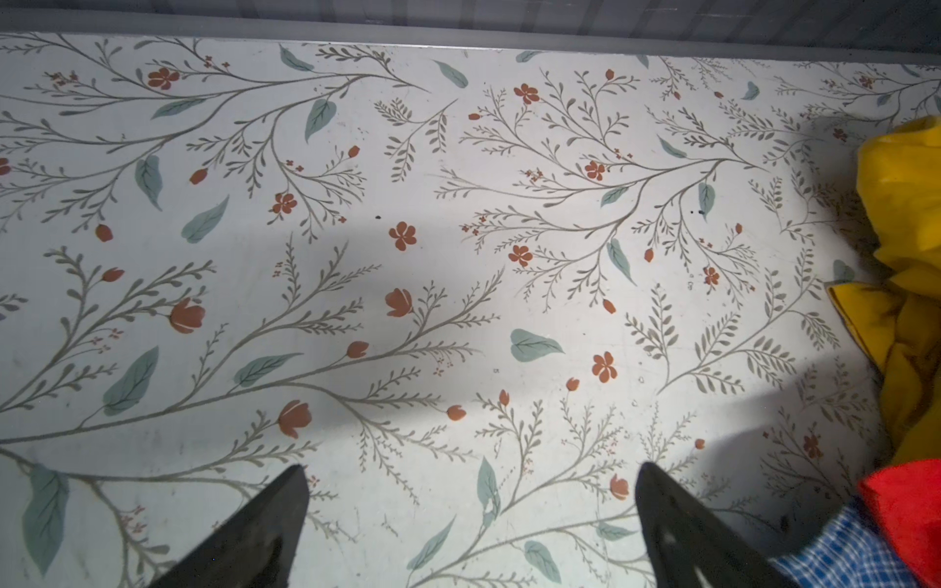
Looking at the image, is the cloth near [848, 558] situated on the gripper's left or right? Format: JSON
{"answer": "right"}
